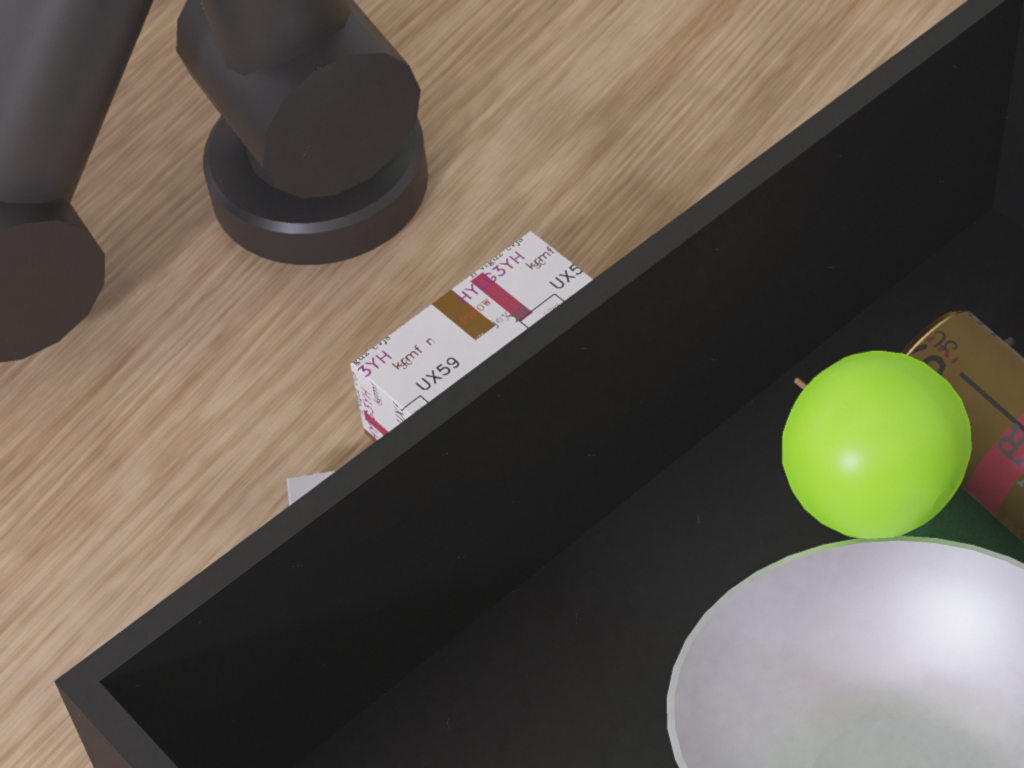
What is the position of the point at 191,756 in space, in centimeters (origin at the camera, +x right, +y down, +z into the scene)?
(-14.3, 16.7, 101.7)

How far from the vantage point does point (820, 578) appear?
987 mm

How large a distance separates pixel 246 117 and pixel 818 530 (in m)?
0.37

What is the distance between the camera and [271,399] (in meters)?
1.23

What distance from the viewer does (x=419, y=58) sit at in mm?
1378

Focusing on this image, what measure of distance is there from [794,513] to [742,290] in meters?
0.12

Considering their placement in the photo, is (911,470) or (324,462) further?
(324,462)

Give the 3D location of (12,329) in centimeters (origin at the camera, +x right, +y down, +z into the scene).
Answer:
(-26.2, -2.9, 119.1)

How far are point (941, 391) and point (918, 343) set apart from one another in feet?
0.41

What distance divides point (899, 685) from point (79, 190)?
59.6cm

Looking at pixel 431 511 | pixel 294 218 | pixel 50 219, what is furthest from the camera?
pixel 294 218

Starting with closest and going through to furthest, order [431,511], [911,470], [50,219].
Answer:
[911,470]
[431,511]
[50,219]

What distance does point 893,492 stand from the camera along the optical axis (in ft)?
3.13

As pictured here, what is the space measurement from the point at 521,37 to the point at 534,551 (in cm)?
38.8

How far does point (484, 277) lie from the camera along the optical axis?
3.893 feet

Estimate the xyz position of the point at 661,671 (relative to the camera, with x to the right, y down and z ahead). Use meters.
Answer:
(0.073, 0.140, 1.106)

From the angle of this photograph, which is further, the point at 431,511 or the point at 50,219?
the point at 50,219

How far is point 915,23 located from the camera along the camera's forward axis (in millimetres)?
1367

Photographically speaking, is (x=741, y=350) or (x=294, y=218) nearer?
(x=741, y=350)

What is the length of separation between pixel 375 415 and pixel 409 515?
0.16 m

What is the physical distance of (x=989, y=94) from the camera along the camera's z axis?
1.18 metres

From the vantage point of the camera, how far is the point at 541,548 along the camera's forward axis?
113.4cm

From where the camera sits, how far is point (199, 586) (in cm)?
95.5
